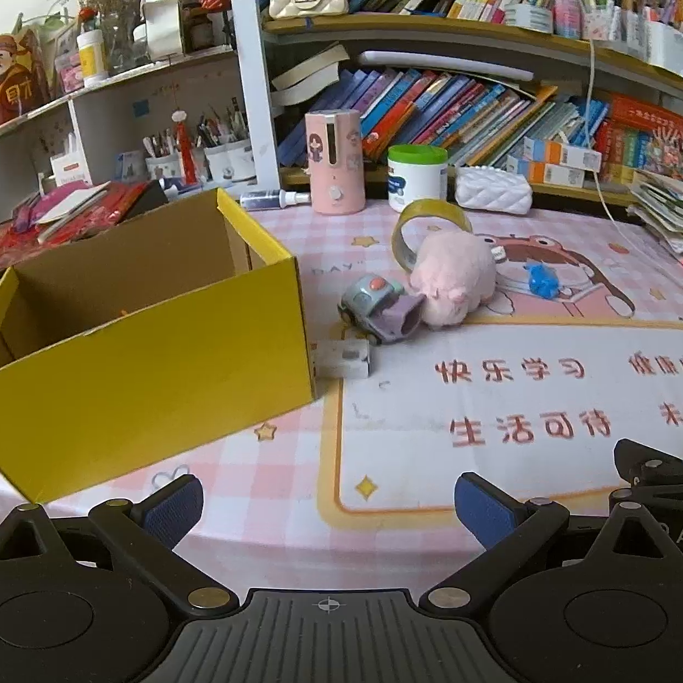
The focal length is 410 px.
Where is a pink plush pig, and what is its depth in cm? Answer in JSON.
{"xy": [451, 272], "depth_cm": 32.5}
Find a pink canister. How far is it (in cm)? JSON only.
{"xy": [334, 160], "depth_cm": 53.3}
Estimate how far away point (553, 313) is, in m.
0.376
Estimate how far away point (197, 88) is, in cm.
75.6
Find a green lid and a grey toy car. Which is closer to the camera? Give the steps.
Green lid: at (417, 156), depth ~ 51.3 cm
Grey toy car: at (379, 305), depth ~ 33.4 cm
Depths: 33.4 < 51.3
Closer: grey toy car
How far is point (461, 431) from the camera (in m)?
0.276
